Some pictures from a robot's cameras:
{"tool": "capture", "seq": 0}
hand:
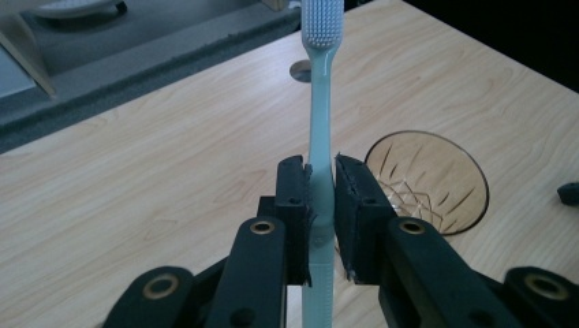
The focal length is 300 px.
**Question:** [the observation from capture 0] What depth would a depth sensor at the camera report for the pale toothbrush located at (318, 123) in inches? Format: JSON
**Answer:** {"answer_in": 4.1}

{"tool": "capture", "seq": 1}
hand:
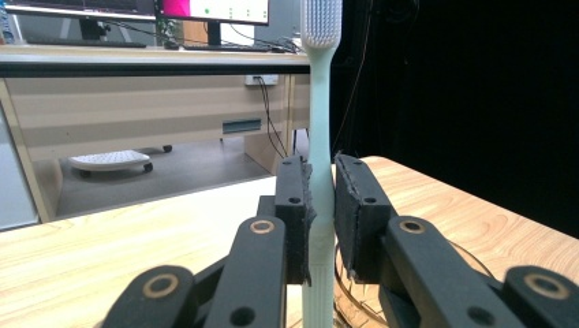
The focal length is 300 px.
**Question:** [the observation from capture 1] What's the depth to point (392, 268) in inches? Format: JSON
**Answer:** {"answer_in": 2.9}

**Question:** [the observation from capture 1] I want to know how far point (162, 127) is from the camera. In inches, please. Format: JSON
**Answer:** {"answer_in": 55.5}

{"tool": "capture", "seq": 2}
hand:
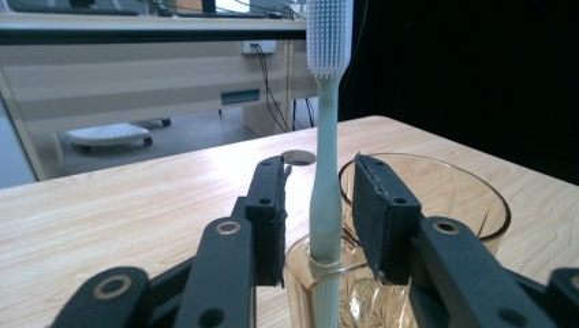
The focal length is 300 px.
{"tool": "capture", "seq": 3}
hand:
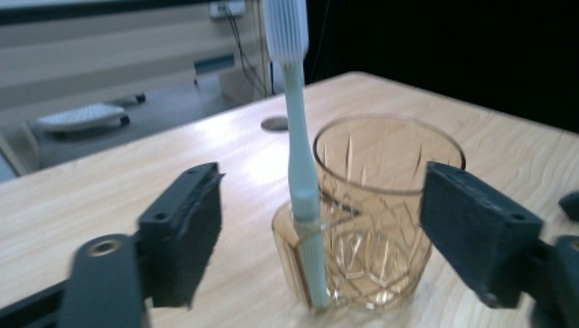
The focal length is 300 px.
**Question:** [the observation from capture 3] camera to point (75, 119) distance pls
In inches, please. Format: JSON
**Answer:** {"answer_in": 67.9}

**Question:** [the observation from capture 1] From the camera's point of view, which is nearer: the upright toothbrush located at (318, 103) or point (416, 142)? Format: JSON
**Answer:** {"answer": "upright toothbrush located at (318, 103)"}

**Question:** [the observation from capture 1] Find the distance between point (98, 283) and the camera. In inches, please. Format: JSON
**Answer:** {"answer_in": 10.0}

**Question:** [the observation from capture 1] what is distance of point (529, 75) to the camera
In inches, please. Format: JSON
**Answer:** {"answer_in": 38.9}

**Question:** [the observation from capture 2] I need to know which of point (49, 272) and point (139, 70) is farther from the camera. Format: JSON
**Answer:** {"answer": "point (139, 70)"}

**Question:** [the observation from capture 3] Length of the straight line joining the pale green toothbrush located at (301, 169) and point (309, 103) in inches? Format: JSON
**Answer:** {"answer_in": 14.4}

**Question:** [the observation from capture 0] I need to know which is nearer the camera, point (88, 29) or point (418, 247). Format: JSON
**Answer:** {"answer": "point (418, 247)"}

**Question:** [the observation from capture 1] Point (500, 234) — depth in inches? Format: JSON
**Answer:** {"answer_in": 13.8}

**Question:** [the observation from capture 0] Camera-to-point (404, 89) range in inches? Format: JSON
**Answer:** {"answer_in": 15.0}

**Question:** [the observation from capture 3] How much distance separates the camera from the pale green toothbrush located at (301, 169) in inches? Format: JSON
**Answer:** {"answer_in": 4.7}

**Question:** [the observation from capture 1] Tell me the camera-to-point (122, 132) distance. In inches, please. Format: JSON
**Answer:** {"answer_in": 52.3}

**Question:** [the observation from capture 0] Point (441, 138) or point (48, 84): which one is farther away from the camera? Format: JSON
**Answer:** {"answer": "point (48, 84)"}

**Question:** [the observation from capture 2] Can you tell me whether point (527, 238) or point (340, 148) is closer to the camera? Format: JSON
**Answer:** {"answer": "point (527, 238)"}

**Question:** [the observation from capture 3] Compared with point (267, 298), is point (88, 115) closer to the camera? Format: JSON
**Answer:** {"answer": false}

